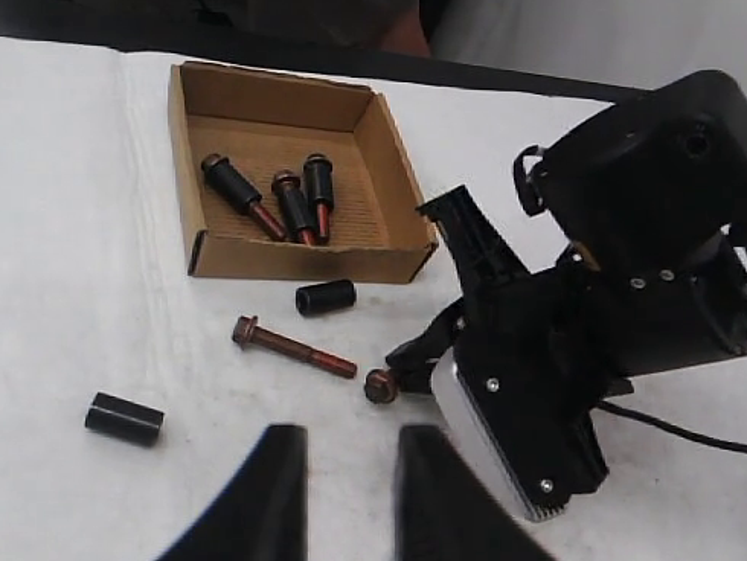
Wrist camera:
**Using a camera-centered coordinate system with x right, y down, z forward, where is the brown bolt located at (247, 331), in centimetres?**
(-5.2, 3.1, 41.0)

